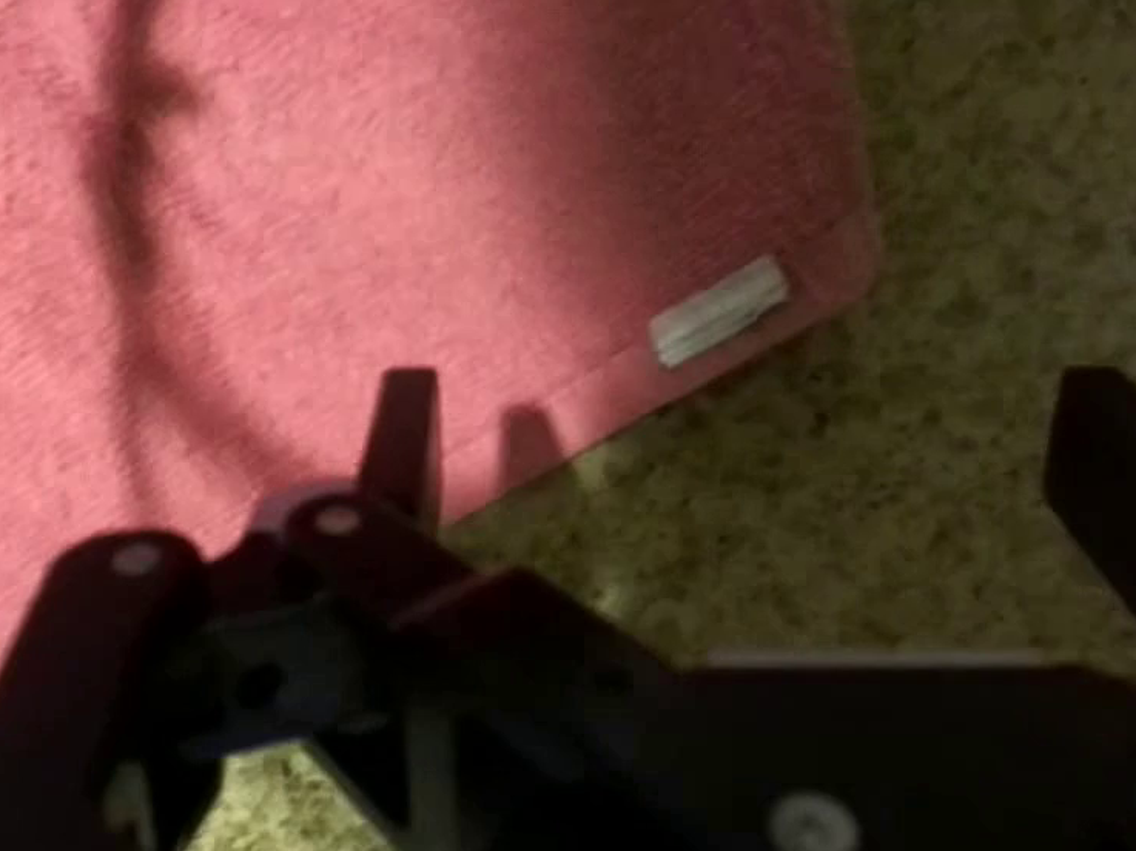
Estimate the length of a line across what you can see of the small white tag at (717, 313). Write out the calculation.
Actual span ~ 2.7 cm
Opposite edges: (655, 348), (783, 277)
Span in the image = sqrt((783 - 655)**2 + (348 - 277)**2) = 146 px
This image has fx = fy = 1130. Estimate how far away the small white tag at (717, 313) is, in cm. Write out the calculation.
Distance from the camera = focal length * actual span / span in the image = 1130 * 2.7 / 146 = 20.9 cm
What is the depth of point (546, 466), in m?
0.221
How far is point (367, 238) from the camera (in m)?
0.220
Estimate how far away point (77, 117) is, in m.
0.218
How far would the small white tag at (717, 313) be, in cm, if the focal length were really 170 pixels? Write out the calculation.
Distance from the camera = focal length * actual span / span in the image = 170 * 2.7 / 146 = 3.1 cm
